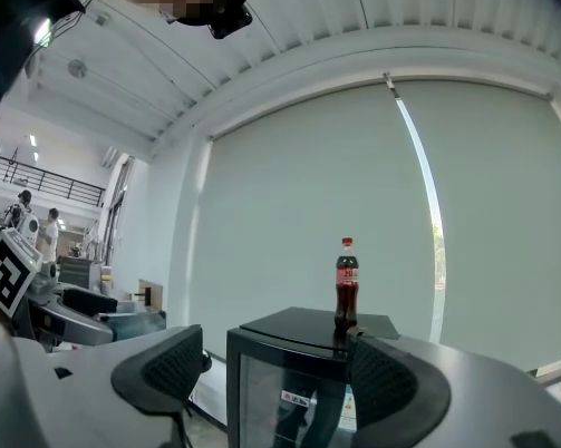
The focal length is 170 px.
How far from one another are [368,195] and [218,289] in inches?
45.20

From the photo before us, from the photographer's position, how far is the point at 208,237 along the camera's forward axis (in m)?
1.304

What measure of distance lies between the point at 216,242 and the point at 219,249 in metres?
0.061

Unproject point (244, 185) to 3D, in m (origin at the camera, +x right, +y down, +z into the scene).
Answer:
(-0.267, -0.294, 1.257)

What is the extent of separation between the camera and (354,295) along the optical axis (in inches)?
14.77

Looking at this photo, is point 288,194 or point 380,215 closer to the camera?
point 380,215

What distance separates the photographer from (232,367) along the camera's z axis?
0.283 meters

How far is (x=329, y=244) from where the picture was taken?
0.867 meters

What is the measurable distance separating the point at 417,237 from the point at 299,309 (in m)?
0.648

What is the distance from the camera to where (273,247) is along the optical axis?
1.007 metres

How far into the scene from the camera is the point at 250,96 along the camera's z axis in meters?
1.295

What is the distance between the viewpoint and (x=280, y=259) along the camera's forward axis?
0.969m

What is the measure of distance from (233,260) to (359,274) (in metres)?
0.802

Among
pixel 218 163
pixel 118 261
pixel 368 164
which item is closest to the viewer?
pixel 368 164

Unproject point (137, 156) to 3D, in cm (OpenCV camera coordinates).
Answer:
(-199.4, -103.0, 190.5)

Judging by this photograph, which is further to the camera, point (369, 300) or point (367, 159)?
point (367, 159)

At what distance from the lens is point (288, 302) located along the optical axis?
0.876 metres
